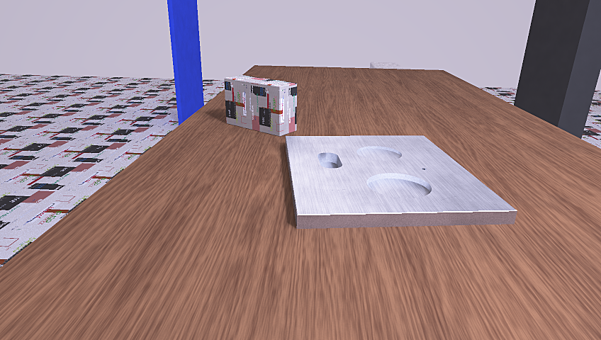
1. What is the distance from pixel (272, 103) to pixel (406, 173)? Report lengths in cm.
20
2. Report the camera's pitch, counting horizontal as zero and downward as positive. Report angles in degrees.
21
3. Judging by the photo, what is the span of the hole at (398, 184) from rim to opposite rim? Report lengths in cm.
5
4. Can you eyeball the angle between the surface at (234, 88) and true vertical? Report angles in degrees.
0
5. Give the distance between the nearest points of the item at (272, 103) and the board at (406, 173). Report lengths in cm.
3
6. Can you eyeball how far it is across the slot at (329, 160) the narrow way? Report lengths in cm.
2
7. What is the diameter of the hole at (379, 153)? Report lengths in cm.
4
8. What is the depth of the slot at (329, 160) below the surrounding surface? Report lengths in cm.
1
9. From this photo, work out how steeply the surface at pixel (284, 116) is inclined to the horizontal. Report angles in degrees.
90
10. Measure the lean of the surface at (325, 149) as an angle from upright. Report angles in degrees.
88
